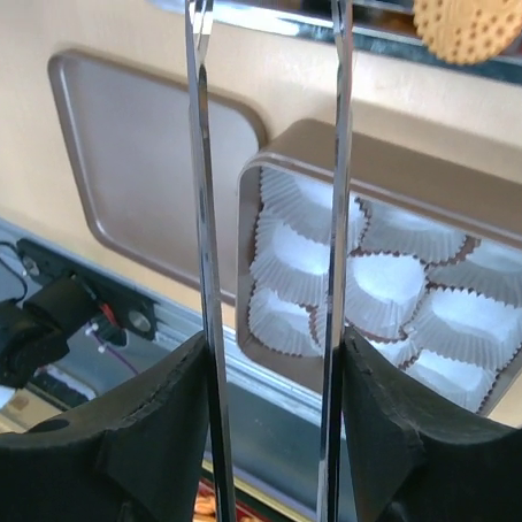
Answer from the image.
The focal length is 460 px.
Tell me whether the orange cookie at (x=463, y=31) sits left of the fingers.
No
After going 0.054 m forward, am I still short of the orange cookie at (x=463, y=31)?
Yes
